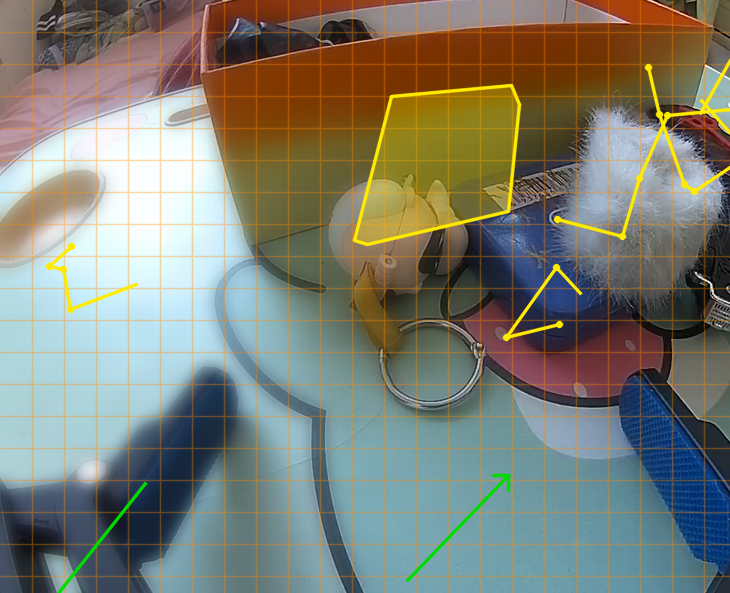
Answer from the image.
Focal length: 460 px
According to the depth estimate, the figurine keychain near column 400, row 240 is 12 cm from the camera.
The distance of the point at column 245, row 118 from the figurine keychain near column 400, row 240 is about 6 cm.
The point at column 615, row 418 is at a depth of 11 cm.
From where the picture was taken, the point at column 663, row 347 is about 12 cm away.
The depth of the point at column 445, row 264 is 13 cm.
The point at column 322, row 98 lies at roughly 13 cm from the camera.
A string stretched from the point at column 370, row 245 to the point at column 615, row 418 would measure 8 cm.
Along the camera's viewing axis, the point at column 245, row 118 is 13 cm out.
